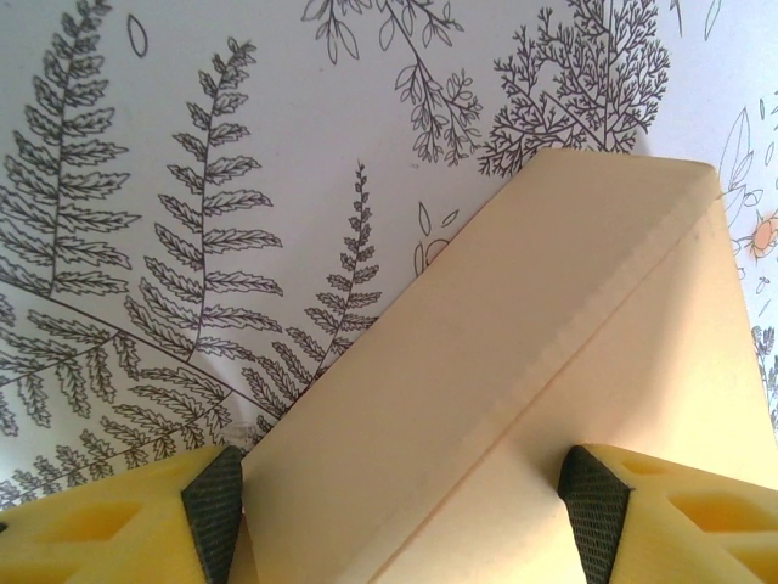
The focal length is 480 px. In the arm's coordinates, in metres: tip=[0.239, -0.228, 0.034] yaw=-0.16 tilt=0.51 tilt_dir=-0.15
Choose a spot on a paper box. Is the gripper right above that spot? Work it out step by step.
Paper box: at (579, 316)
Where the gripper would land: (402, 466)
Error right in the image ≈ 0.024 m
Error up in the image ≈ 0.034 m
Image right, in the arm's axes = (cos(yaw), sin(yaw)) = (cos(-0.16), sin(-0.16)) = (0.987, -0.159)
Image up, in the arm's axes = (-sin(yaw), cos(yaw)) = (0.159, 0.987)
Move = error right × image right + error up × image up = 0.024 × (0.987, -0.159) + 0.034 × (0.159, 0.987) = (0.029, 0.030) m
Goal = tip + move = (0.239, -0.228) + (0.029, 0.030) = (0.268, -0.198) m
Distance to move = √(0.029² + 0.030²) = 0.042 m
Lined up (within 0.02 m)? 0.042 ≥ 0.02, so no
